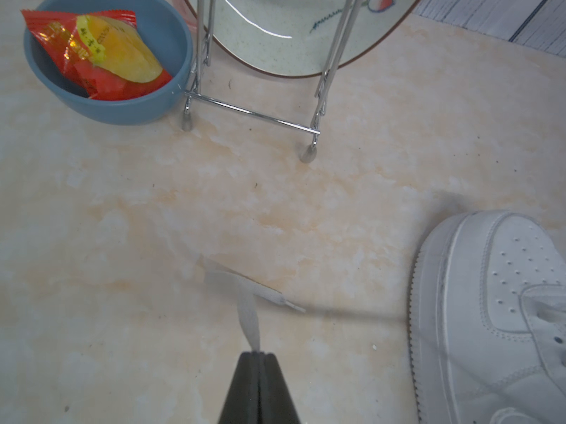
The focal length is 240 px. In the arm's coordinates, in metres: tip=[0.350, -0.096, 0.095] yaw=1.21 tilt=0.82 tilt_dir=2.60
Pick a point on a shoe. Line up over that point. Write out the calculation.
Shoe: at (495, 299)
Going straight down, the gripper lands at: (229, 337)
Error right in the image ≈ 0.175 m
Error up in the image ≈ 0.023 m
Image right, in the arm's axes = (cos(yaw), sin(yaw)) = (cos(1.21), sin(1.21)) = (0.353, 0.936)
Image up, in the arm's axes = (-sin(yaw), cos(yaw)) = (-0.936, 0.353)
Move = error right * image right + error up * image up = 0.175 * (0.353, 0.936) + 0.023 * (-0.936, 0.353) = (0.040, 0.172) m
New position = tip + move = (0.350, -0.096) + (0.040, 0.172) = (0.390, 0.076) m
Length of the move = sqrt(0.040^2 + 0.172^2) = 0.177 m
Lined up to begin with (within 0.02 m)? 0.177 >= 0.02, so no
